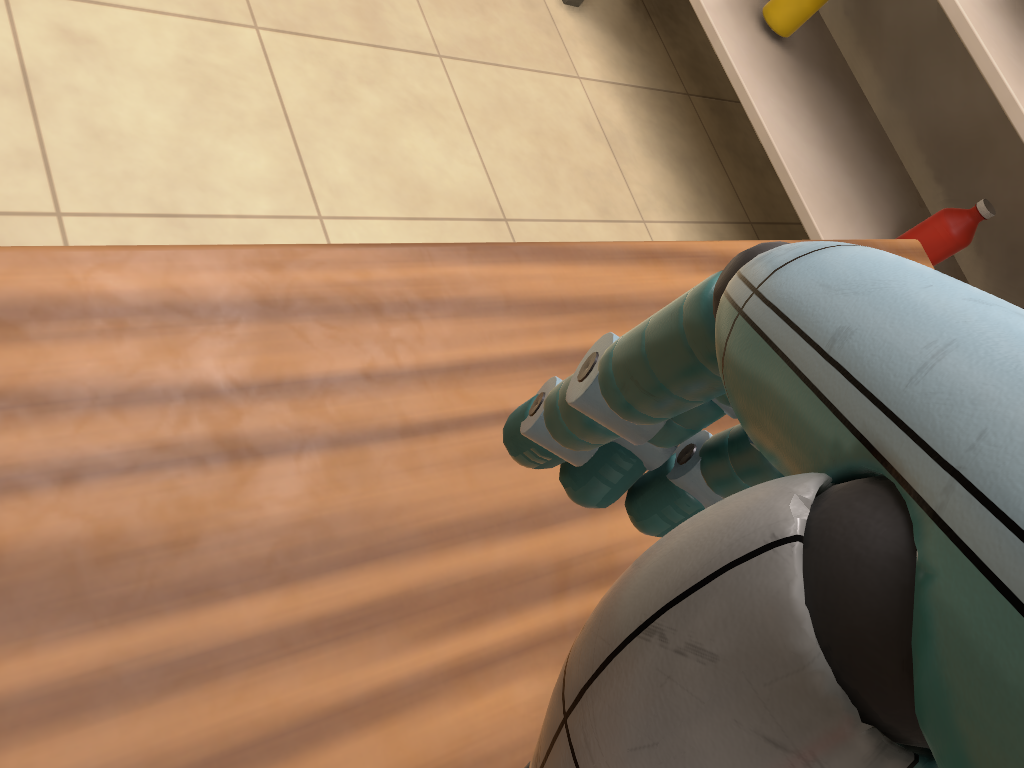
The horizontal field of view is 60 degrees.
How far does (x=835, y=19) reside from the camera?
2.560m

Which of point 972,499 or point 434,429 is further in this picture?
point 434,429

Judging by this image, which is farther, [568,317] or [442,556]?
[568,317]

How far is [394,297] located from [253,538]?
20.5 cm

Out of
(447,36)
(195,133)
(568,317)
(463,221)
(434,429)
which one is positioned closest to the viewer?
(434,429)

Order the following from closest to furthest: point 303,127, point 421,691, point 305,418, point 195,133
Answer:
point 421,691, point 305,418, point 195,133, point 303,127

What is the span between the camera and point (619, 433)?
0.196m

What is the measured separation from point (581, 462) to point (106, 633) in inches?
12.42

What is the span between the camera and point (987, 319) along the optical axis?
0.094 metres

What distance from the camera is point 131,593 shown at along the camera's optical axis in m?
0.442

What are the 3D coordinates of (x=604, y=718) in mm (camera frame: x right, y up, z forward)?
(10, -36, 95)

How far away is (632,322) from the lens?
75.0cm

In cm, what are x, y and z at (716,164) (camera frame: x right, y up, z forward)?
(59.0, 63.3, 254.2)

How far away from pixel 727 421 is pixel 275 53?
1394mm

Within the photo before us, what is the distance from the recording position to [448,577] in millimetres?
546

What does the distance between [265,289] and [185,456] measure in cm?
12.8

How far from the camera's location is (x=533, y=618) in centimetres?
56.7

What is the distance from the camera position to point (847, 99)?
7.643 ft

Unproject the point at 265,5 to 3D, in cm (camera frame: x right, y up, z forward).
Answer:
(-50.8, 78.0, 181.5)

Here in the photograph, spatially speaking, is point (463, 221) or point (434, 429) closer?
point (434, 429)

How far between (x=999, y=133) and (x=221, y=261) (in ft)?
7.528

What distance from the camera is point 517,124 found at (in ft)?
6.916

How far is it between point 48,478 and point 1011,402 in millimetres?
461
